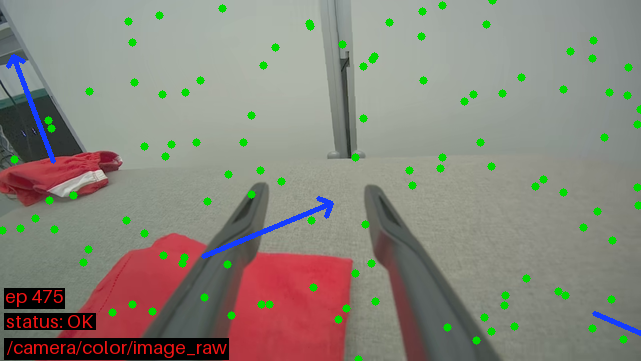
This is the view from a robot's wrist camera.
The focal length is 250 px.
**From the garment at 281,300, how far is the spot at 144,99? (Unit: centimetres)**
84.9 cm

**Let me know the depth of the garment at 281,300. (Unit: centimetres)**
17.0 cm

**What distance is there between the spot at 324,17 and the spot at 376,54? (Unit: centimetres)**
14.5 cm

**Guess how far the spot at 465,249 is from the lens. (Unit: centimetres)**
21.3 cm

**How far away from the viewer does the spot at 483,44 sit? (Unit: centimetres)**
51.6 cm

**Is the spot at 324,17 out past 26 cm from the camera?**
Yep

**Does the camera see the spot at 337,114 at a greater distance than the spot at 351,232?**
Yep

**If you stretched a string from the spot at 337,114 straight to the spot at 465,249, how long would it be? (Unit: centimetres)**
51.6 cm

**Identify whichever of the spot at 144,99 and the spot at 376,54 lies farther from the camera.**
The spot at 144,99

